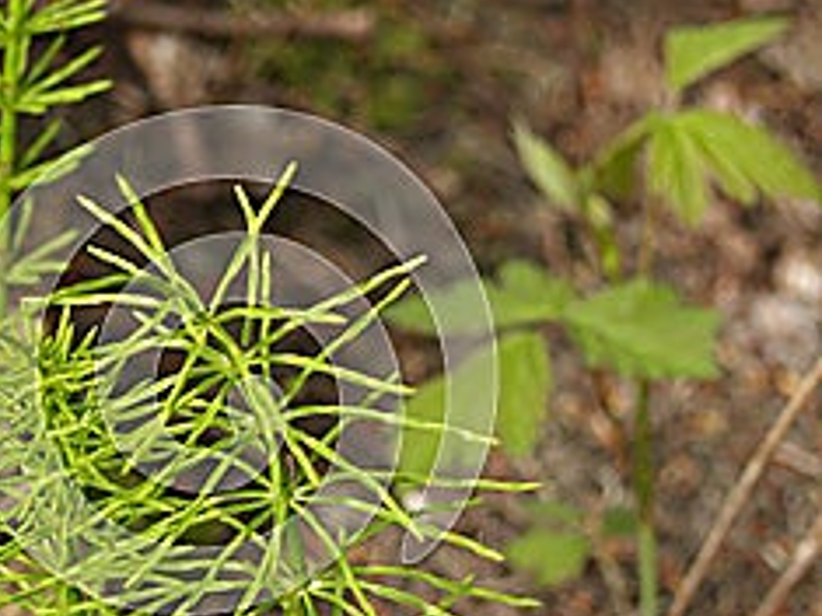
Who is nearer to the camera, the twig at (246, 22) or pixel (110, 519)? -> Pixel (110, 519).
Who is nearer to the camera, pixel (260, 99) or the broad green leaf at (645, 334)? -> The broad green leaf at (645, 334).
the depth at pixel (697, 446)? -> 117.7 cm.
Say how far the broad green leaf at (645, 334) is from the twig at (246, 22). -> 31.1 cm.
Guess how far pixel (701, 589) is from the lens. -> 111.5 cm.
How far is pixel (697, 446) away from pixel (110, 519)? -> 47.0 cm.
